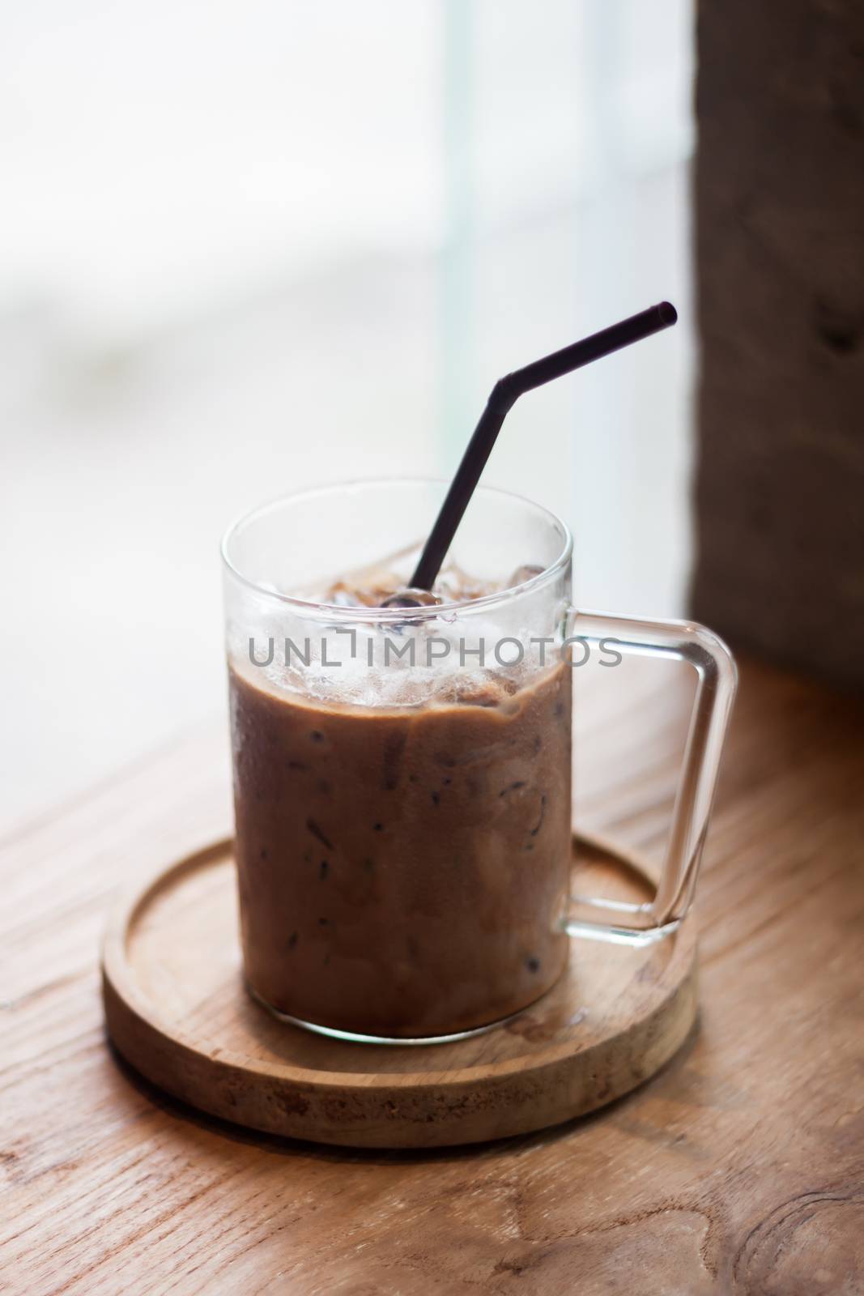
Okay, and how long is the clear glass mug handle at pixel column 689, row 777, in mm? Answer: 78 mm.
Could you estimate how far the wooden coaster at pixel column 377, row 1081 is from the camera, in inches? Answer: 20.2 in.
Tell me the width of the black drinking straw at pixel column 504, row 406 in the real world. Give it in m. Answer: 0.006 m.
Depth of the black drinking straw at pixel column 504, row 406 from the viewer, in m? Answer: 0.499 m.
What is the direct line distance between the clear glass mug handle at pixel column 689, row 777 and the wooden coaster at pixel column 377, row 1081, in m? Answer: 0.106 m.
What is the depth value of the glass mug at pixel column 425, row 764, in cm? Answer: 50.4 cm.
